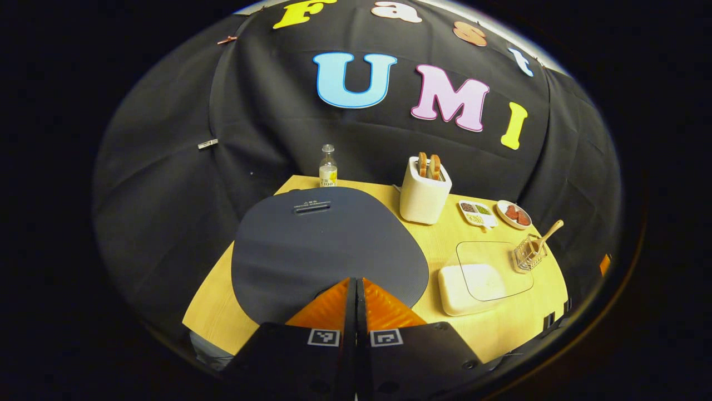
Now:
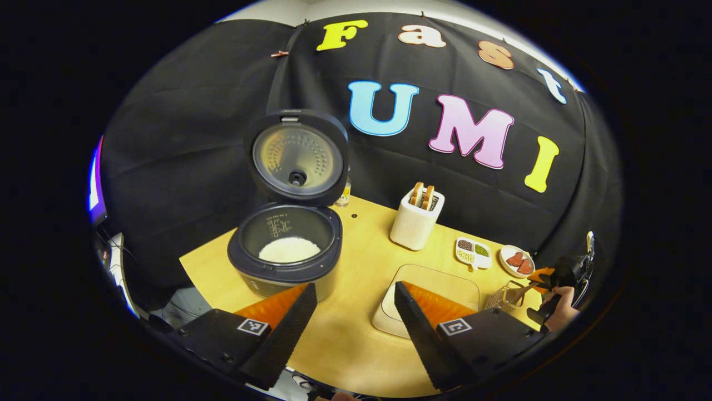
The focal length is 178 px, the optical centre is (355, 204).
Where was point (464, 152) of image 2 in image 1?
[446, 118]
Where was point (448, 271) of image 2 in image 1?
[471, 238]
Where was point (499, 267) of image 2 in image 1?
[502, 222]
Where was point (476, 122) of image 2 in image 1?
[456, 90]
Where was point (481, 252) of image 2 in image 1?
[483, 211]
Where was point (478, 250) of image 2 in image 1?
[480, 210]
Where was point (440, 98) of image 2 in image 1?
[420, 67]
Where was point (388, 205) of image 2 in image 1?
[377, 181]
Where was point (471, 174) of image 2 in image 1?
[455, 138]
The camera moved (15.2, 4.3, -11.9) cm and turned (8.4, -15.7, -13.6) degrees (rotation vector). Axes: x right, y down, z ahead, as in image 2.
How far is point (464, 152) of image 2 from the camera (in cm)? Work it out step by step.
In image 1: (446, 118)
Lens distortion: too large to triangulate
Depth by eye ≈ 63.0 cm
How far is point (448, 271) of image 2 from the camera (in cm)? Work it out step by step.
In image 1: (471, 238)
Lens distortion: too large to triangulate
Depth by eye ≈ 47.1 cm
